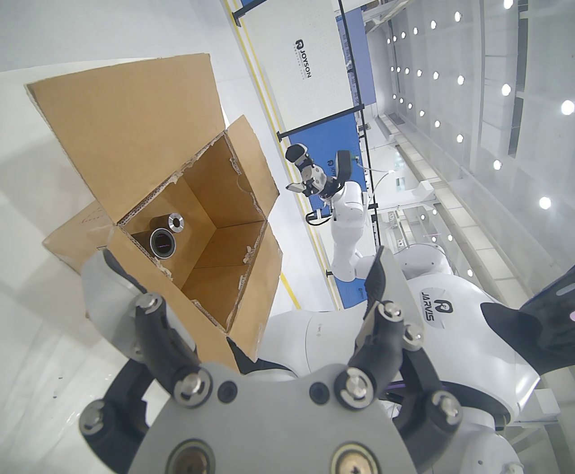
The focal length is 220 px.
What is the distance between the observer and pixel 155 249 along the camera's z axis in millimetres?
343

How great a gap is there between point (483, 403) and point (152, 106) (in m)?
0.647

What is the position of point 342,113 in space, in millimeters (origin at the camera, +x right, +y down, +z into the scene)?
(815, -1532, 2545)

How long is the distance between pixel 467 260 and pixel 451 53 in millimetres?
4638

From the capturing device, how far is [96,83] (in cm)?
16.3

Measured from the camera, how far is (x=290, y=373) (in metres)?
0.600

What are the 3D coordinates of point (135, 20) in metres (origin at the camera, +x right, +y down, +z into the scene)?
(-0.799, -1.261, 1.107)

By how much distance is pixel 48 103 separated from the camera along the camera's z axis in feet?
0.436

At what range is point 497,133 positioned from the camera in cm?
388.7

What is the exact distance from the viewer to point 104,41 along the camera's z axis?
94.1cm

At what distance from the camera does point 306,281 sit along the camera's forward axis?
337.0cm

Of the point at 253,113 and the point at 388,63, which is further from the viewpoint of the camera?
the point at 388,63

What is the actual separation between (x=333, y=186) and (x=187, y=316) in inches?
18.80

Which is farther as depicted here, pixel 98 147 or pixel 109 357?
pixel 109 357

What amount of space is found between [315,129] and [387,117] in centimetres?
532.3

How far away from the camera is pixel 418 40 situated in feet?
16.325

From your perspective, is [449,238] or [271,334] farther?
[449,238]

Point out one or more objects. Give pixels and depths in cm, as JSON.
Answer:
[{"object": "dark hollow tube", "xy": [162, 242], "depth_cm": 36.0}]
